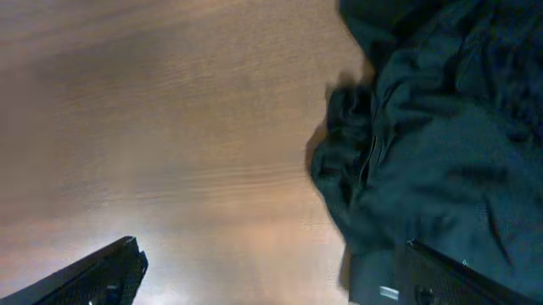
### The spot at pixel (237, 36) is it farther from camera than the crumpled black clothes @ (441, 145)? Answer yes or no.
yes

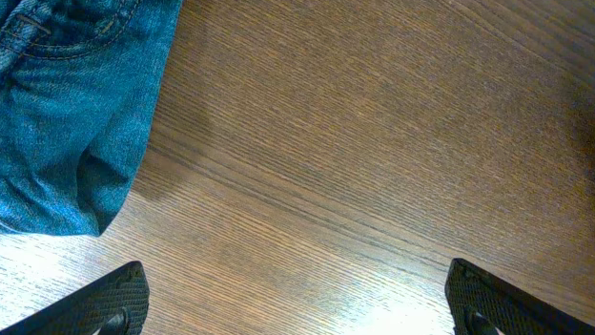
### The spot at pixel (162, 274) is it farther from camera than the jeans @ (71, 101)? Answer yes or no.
yes

